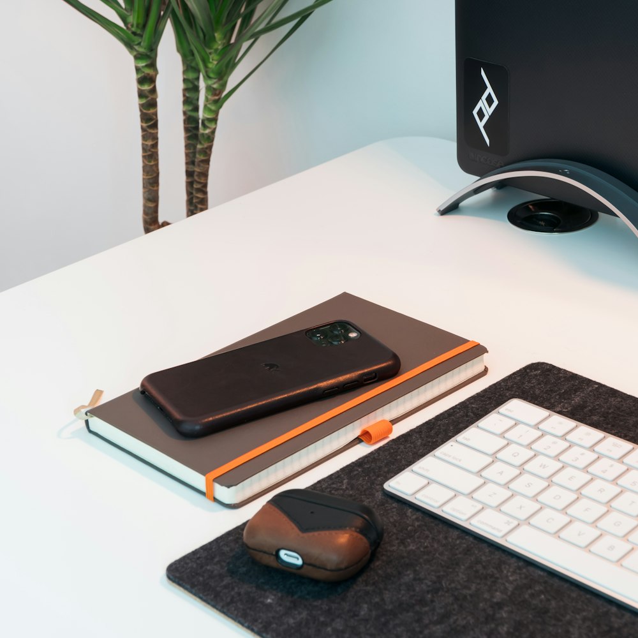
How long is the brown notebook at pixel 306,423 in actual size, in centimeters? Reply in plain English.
The physical length of the brown notebook at pixel 306,423 comes to roughly 19.0 cm.

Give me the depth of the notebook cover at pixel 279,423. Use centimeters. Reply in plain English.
The notebook cover at pixel 279,423 is at a depth of 73.4 cm.

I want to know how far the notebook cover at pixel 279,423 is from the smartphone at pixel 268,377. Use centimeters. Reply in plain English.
The vector from the notebook cover at pixel 279,423 to the smartphone at pixel 268,377 has a length of 3.6 cm.

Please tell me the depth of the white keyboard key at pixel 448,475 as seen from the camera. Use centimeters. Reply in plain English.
The range from the camera to the white keyboard key at pixel 448,475 is 70.2 cm.

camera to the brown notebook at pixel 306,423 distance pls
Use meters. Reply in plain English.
In camera coordinates, the brown notebook at pixel 306,423 has a depth of 0.733 m.

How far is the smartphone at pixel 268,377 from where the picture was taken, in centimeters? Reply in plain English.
The distance from the camera to the smartphone at pixel 268,377 is 76.0 cm.

